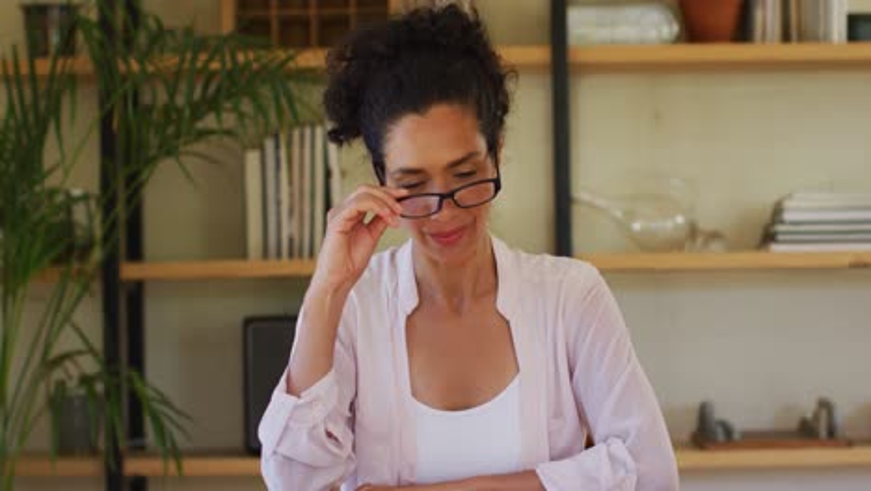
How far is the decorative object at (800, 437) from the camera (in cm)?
299.4
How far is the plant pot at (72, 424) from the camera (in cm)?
295.7
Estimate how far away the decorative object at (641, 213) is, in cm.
300.2
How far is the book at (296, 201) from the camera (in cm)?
290.8
